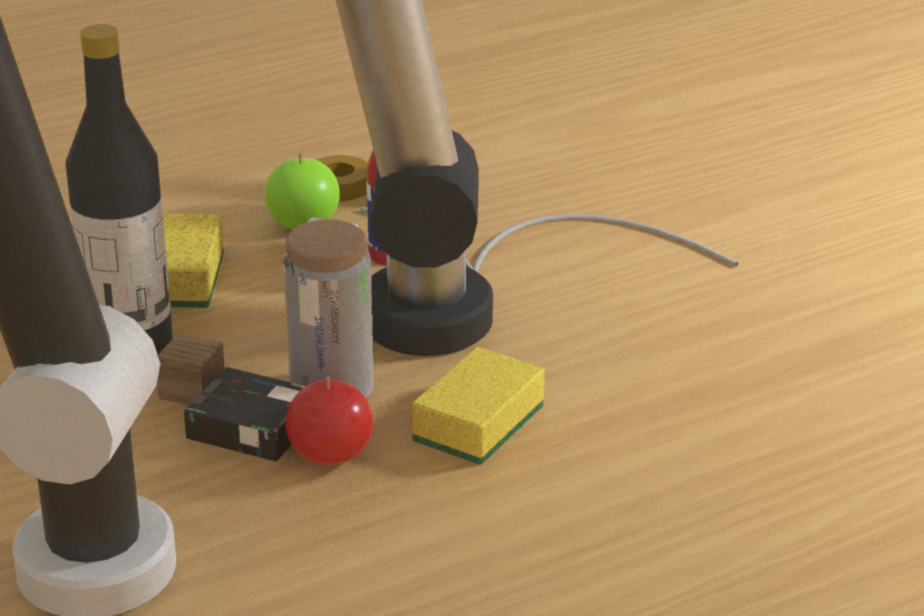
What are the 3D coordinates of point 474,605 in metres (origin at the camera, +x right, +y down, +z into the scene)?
(0.009, 0.217, 1.450)

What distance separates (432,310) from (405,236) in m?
0.085

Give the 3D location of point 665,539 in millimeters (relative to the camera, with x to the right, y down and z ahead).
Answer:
(155, 177, 1518)

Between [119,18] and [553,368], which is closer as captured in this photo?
[553,368]

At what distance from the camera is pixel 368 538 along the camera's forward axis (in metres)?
1.518

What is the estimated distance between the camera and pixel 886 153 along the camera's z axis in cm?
208.1

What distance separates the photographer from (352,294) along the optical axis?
5.275ft

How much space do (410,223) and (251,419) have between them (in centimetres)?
21.8

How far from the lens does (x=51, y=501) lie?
1.417 metres

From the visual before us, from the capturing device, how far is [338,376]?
164.1 cm

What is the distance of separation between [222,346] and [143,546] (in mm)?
272

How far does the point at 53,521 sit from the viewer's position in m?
1.426

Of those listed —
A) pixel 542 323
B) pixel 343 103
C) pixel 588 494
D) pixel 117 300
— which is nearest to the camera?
pixel 588 494

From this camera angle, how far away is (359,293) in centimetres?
161.3

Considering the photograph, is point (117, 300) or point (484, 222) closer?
point (117, 300)

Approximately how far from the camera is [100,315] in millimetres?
1375

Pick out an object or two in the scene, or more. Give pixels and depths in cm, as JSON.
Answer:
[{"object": "block", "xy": [188, 368], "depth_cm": 165.1}, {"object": "jar", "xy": [328, 304], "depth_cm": 160.4}]

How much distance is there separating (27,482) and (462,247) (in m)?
0.410
